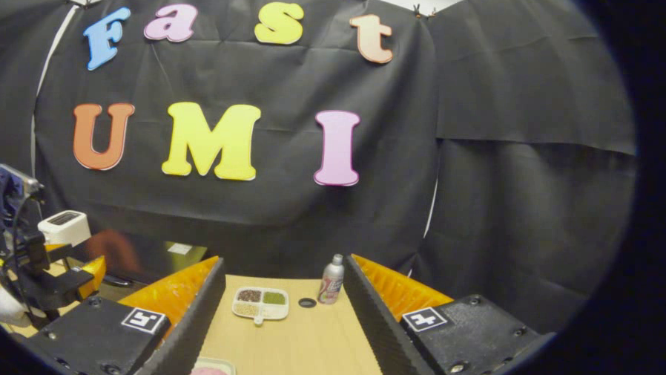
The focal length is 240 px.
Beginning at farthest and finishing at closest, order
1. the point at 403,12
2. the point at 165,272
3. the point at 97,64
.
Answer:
1. the point at 403,12
2. the point at 97,64
3. the point at 165,272

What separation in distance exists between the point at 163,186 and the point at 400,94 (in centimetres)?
93.0

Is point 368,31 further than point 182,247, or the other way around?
point 368,31

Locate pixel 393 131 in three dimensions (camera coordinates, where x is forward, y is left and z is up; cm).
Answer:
(82.0, -22.8, 22.2)

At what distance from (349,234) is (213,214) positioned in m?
0.471

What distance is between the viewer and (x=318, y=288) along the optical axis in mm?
693

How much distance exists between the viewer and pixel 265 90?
69.1 cm

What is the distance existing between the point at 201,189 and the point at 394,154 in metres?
0.680

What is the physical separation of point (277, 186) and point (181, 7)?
93.1 centimetres

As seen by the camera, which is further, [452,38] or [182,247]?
[452,38]

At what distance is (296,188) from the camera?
75.1cm

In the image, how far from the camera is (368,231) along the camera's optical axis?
2.770 ft

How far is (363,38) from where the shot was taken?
2.463 ft

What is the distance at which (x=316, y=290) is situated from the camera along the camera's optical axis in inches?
26.80

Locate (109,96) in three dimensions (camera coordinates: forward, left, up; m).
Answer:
(0.487, 0.779, 0.362)

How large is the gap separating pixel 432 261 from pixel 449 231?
154mm

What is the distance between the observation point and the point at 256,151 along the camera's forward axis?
0.704m

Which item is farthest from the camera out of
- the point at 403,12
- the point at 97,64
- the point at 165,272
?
the point at 403,12

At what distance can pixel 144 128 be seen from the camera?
22.40 inches

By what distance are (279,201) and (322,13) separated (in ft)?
2.791

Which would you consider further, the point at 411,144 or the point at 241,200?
the point at 411,144

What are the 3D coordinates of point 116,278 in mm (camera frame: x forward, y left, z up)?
(282, 410, -229)

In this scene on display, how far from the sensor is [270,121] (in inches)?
27.80
